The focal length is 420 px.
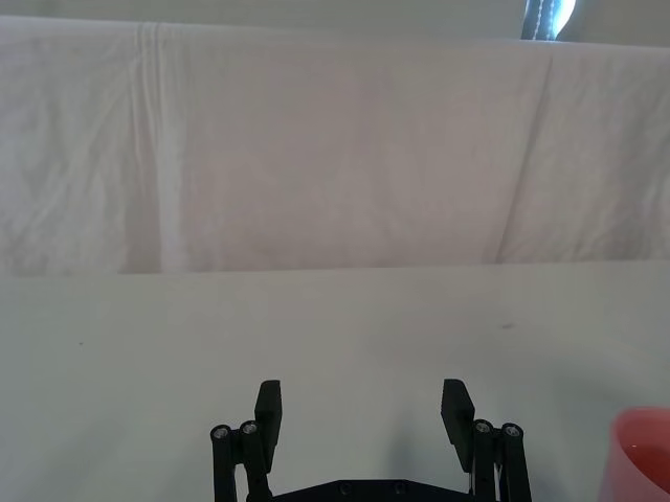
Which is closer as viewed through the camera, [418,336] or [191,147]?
[418,336]

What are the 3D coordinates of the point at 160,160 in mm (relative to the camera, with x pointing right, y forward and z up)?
(-230, 535, 117)

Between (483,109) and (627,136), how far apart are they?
23.4 centimetres

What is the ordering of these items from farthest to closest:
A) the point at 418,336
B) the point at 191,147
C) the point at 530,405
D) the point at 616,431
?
the point at 191,147 > the point at 418,336 > the point at 530,405 > the point at 616,431

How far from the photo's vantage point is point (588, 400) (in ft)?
1.183

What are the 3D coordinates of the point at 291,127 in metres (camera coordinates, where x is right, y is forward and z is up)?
(-0.060, 0.531, 0.159)

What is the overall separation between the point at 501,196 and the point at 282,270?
34.3cm

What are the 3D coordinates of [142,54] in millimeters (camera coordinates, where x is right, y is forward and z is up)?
(-227, 477, 228)

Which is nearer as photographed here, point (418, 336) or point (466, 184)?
point (418, 336)

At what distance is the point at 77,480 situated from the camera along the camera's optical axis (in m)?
0.283

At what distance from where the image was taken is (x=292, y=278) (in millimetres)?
547

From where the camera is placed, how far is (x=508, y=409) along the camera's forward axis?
1.150ft

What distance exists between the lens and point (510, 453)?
137mm

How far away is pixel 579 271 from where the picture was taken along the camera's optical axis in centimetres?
59.5

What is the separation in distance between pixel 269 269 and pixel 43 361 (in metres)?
0.300

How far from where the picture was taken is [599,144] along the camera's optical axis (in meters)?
0.599

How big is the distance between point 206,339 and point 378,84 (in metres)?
0.366

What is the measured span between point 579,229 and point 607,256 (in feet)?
0.268

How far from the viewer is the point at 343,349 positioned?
16.41 inches

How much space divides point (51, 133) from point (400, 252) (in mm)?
488

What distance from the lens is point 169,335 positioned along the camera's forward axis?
1.409ft

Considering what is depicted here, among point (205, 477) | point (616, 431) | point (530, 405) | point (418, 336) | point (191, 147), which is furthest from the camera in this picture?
point (191, 147)

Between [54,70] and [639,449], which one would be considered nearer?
[639,449]
